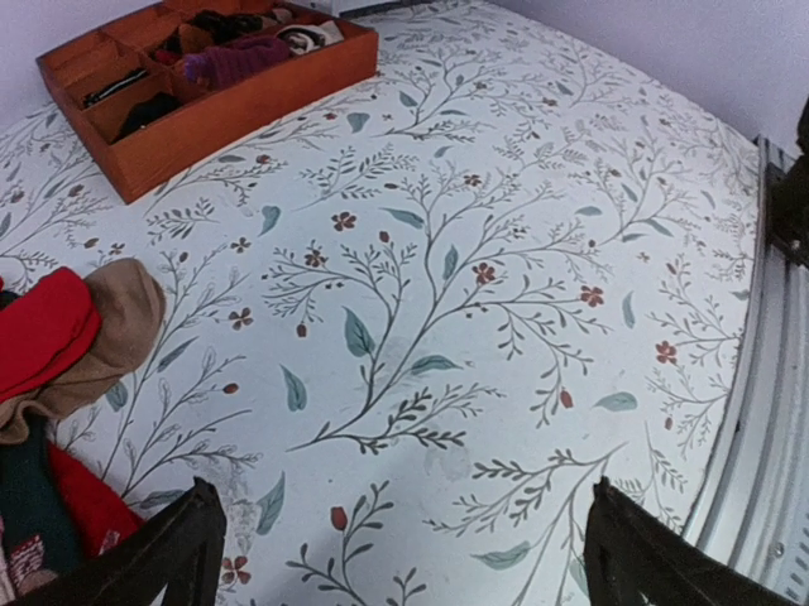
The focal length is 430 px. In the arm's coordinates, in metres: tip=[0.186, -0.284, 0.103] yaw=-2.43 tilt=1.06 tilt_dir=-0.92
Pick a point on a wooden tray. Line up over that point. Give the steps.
Wooden tray: at (211, 119)
Where the gripper would land: (377, 536)
Gap right in the image ≈ -0.138 m
Gap up in the image ≈ 0.263 m
Image right, in the arm's axes = (cos(yaw), sin(yaw)) = (cos(-2.43), sin(-2.43)) = (-0.757, -0.653)
Image up, in the arm's axes = (-sin(yaw), cos(yaw)) = (0.653, -0.757)
Move = gap right × image right + gap up × image up = -0.138 × (-0.757, -0.653) + 0.263 × (0.653, -0.757) = (0.276, -0.109) m
Target = tip + move = (0.186, -0.284) + (0.276, -0.109) = (0.462, -0.393) m
Distance to move = √(0.276² + (-0.109)²) = 0.297 m
Lined up before moving (within 0.02 m)? 0.297 ≥ 0.02, so no
